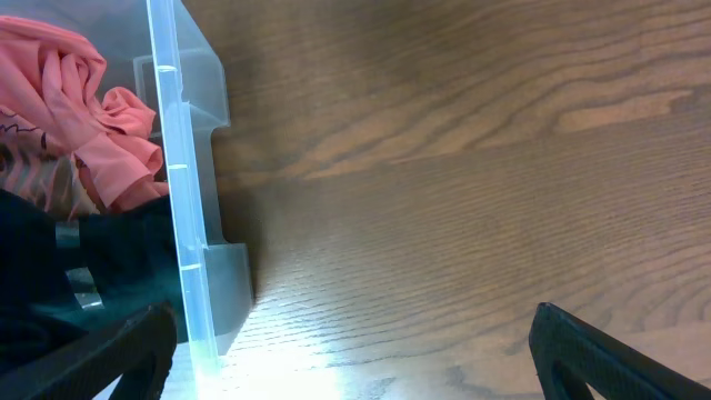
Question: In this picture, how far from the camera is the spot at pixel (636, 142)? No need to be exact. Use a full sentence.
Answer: The photo places the spot at pixel (636, 142) at a depth of 308 millimeters.

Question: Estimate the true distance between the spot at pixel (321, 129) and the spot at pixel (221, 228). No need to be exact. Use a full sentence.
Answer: A straight line from the spot at pixel (321, 129) to the spot at pixel (221, 228) would be 123 millimeters long.

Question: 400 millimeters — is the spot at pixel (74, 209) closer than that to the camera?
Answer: Yes.

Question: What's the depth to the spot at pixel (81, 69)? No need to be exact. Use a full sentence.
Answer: The distance between the lens and the spot at pixel (81, 69) is 260 millimeters.

